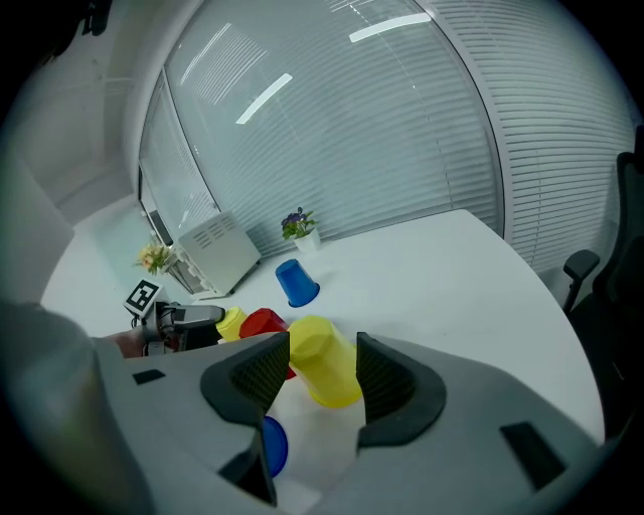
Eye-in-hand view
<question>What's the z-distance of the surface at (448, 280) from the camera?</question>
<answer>around 7.1 inches</answer>
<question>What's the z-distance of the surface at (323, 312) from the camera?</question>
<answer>around 9.5 inches</answer>
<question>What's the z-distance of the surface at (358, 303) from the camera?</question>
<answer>around 8.9 inches</answer>
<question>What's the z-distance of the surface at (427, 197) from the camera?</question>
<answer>around 14.7 inches</answer>
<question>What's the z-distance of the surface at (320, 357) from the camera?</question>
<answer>around 4.3 inches</answer>
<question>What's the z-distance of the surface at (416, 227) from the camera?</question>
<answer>around 13.8 inches</answer>
